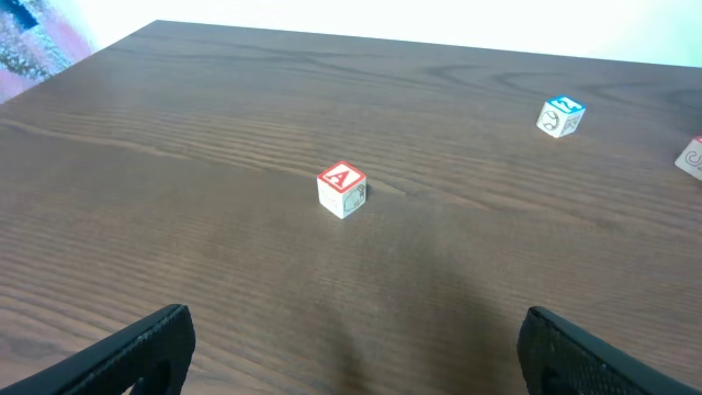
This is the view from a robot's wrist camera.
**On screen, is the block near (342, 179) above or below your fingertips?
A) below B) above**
B

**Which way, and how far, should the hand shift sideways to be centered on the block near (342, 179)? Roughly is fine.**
9 mm left

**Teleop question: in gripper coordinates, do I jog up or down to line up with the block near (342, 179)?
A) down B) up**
A

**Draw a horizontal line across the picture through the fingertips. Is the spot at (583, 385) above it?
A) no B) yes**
A

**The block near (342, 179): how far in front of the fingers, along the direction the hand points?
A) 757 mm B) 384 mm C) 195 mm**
C

